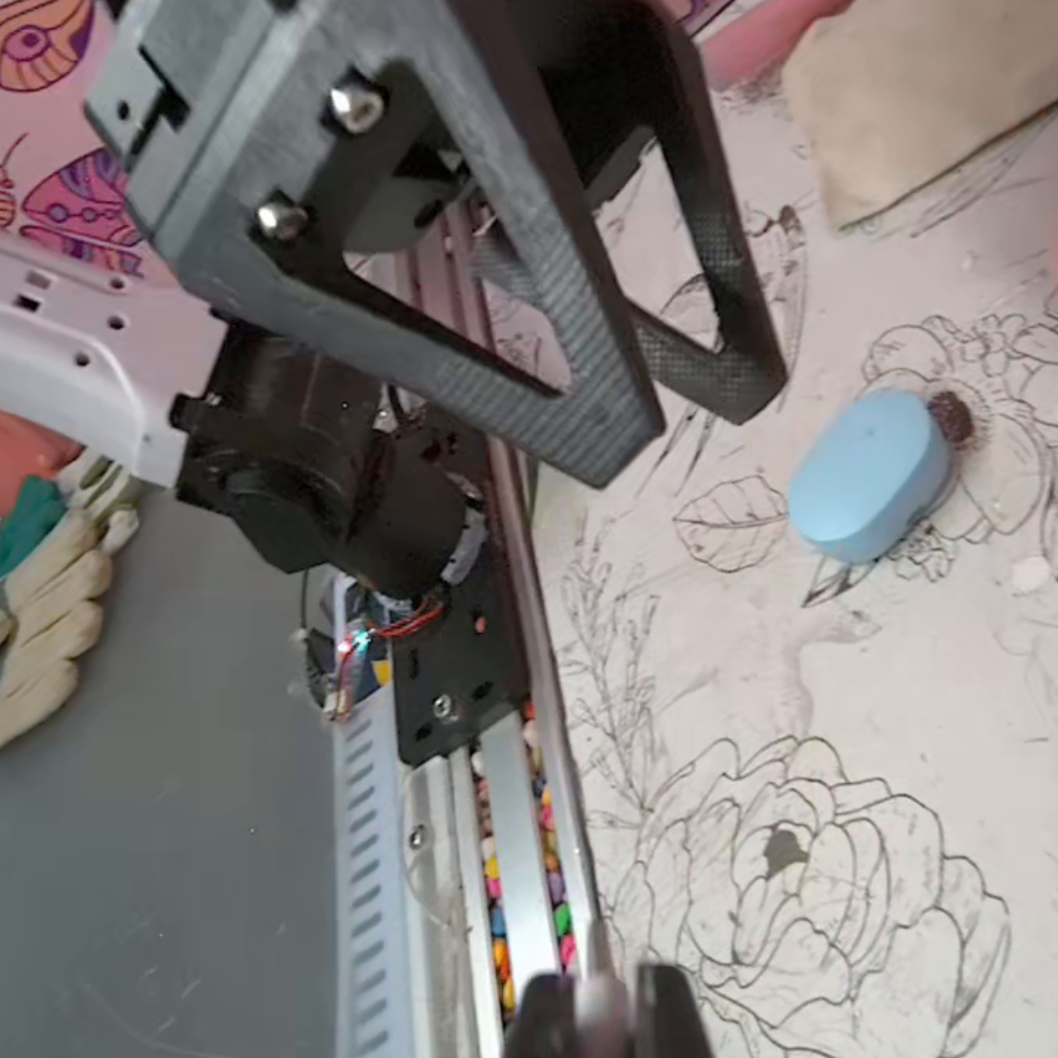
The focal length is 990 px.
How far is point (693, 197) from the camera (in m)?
0.203
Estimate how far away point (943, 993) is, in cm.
27.3
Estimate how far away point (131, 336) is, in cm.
37.5
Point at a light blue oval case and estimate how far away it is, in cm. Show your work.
Position in the image: (876, 468)
Endpoints: (809, 541), (929, 412)
Apparent size = √((929 − 809)² + (541 − 412)²) = 176 px
Real size ≈ 5.7 cm
Depth = focal length × real size / apparent size = 990 × 5.7 / 176 = 32.1 cm
